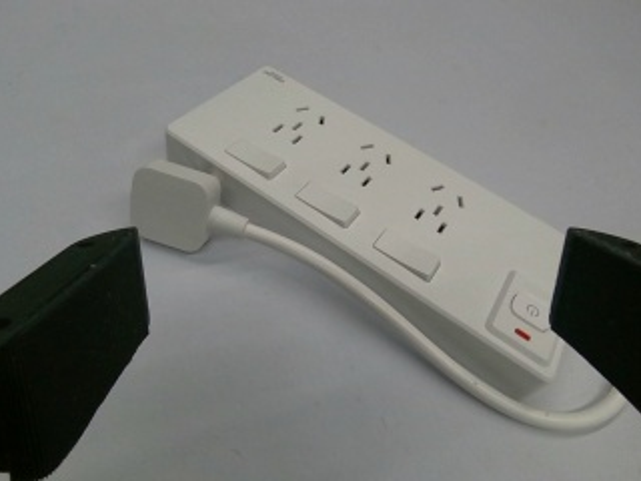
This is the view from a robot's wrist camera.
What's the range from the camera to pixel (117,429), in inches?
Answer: 6.2 in
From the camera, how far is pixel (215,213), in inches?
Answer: 7.7 in
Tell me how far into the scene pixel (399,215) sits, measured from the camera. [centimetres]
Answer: 21.2 cm
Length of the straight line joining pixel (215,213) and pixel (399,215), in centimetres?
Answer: 8.7 cm
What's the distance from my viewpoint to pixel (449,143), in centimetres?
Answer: 29.1 cm
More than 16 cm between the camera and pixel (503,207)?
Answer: yes
